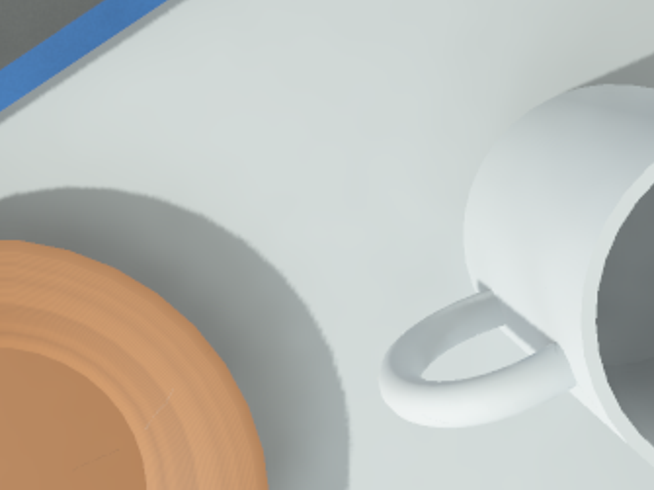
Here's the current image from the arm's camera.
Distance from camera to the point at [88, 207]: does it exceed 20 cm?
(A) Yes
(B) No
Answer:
A
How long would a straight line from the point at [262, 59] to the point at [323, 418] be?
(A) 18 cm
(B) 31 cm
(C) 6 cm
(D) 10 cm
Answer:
D
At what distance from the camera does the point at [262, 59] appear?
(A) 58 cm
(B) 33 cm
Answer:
B
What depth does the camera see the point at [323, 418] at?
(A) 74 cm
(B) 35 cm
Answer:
B
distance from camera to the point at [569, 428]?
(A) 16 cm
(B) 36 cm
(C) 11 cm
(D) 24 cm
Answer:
B
